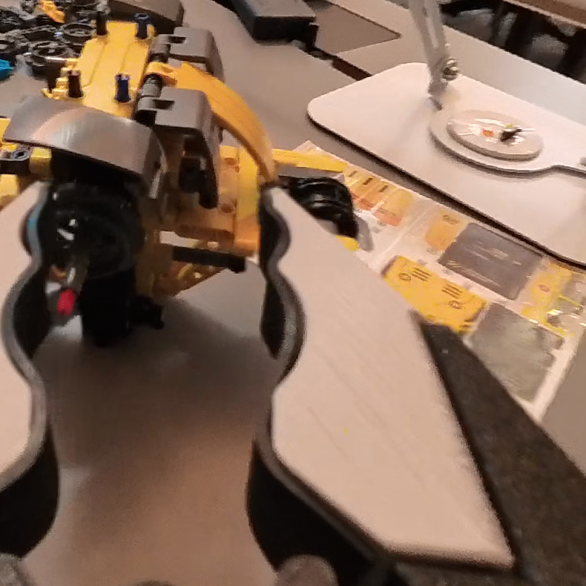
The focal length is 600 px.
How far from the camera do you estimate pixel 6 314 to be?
0.086m

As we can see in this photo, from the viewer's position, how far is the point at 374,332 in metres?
0.096

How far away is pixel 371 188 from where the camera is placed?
0.395 m

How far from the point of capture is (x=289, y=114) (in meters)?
0.446

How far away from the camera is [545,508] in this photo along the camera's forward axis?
0.250ft

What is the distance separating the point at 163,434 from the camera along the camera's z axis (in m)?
0.240

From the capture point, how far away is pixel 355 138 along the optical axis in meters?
0.430
